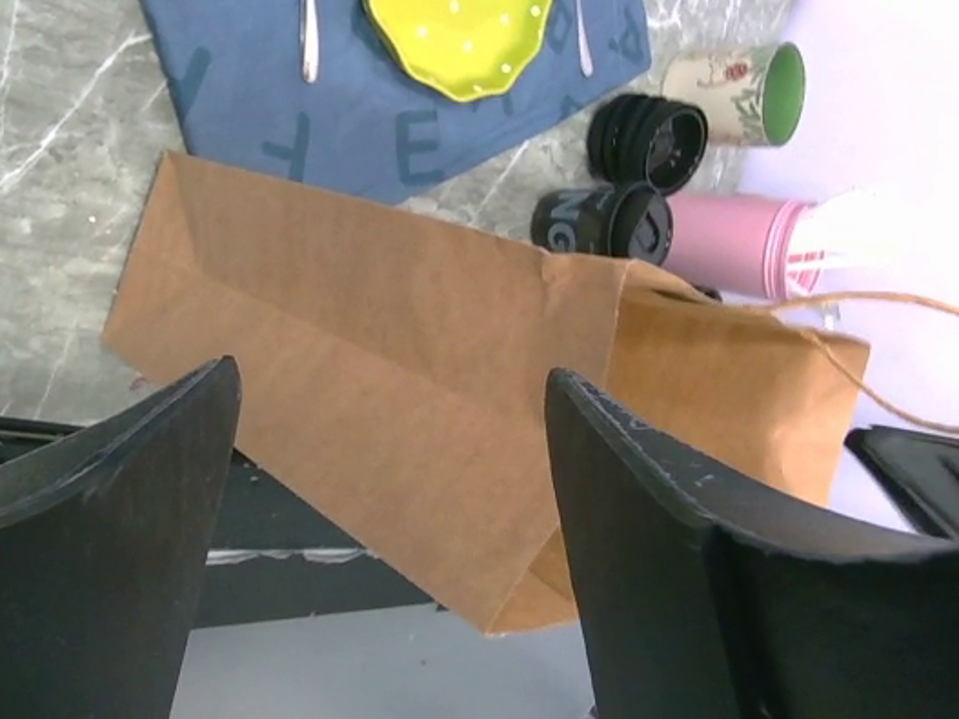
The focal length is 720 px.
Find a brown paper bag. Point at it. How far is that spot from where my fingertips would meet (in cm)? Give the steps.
Where the fingertips would meet: at (389, 373), depth ≈ 14.9 cm
Brown paper bag: at (393, 337), depth ≈ 27.0 cm
Forward = object depth - fingertip depth = 27.0 - 14.9 = 12.1 cm
Right of the fingertips ≈ -0.3 cm
Down from the fingertips ≈ 0.1 cm
Total distance = sqrt(forward^2 + right^2 + down^2) = sqrt(12.1^2 + (-0.3)^2 + 0.1^2) = 12.1 cm
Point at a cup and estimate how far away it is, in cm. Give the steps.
Location: (750, 88)
Edge pixels: (731, 50), (740, 144)
Span in the image = sqrt((740 - 731)^2 + (144 - 50)^2) = 94 px
Actual span ≈ 9.5 cm
Distance = focal length * actual span / span in the image = 720 * 9.5 / 94 = 72.8 cm
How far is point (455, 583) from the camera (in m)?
0.202
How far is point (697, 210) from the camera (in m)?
0.761
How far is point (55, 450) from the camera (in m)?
0.093
